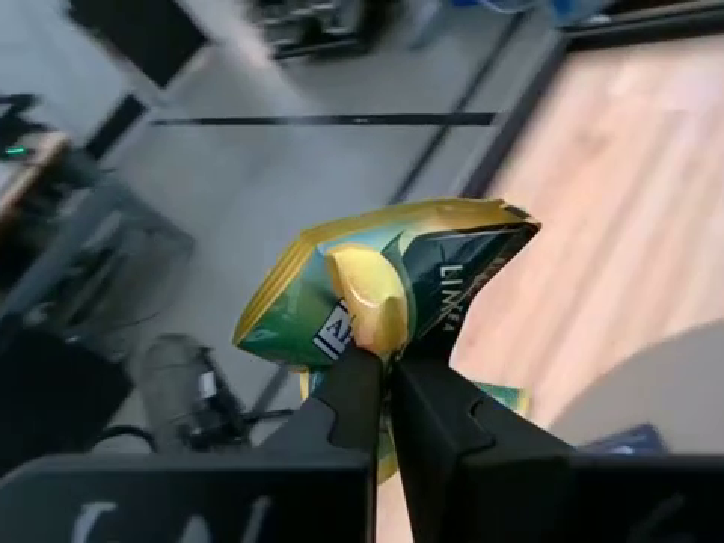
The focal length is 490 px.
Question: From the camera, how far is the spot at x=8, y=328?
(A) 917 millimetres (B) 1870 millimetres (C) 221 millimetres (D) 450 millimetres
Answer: B

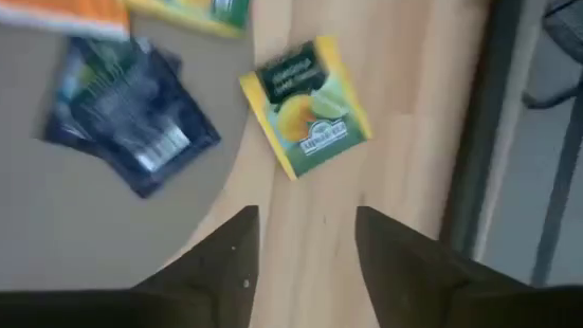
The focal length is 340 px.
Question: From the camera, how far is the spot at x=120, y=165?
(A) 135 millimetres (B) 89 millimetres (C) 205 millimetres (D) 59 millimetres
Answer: C

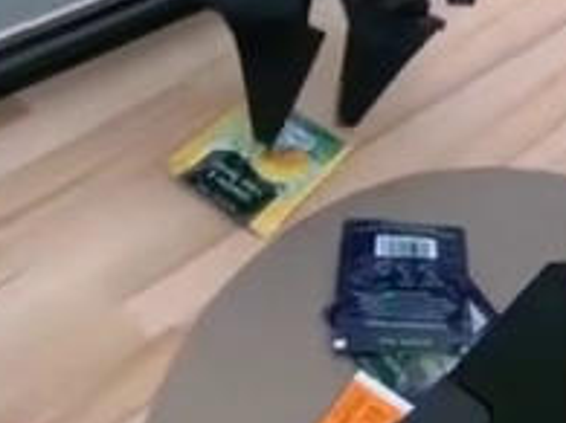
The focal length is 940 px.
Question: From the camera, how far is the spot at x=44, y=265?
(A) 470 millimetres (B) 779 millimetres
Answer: A

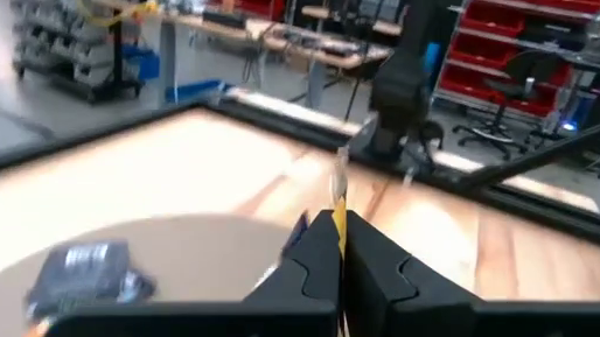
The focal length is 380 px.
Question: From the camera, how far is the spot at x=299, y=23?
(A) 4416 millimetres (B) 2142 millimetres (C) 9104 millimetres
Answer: A

